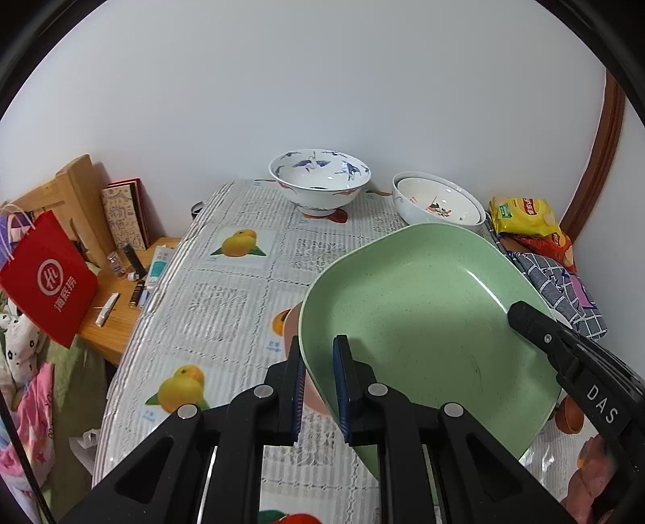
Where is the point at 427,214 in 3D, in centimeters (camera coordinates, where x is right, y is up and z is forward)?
(17.2, 10.4, 35.5)

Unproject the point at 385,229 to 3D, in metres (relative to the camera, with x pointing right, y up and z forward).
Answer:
(0.120, 0.091, 0.424)

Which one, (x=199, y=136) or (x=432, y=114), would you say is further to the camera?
(x=199, y=136)

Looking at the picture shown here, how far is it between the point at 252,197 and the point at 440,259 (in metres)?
0.41

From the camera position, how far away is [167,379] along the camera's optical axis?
226 millimetres

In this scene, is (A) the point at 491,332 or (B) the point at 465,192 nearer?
(A) the point at 491,332

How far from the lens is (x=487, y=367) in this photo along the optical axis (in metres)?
0.12

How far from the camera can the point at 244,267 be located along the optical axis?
0.34 m

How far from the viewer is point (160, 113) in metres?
0.39

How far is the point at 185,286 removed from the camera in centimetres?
31.2

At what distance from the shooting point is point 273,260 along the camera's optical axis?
353 mm

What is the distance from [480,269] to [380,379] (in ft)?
0.33

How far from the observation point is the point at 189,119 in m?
0.41

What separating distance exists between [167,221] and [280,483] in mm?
701

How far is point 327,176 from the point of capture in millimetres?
475

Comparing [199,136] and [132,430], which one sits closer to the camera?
[132,430]

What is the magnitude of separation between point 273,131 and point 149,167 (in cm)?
35.4
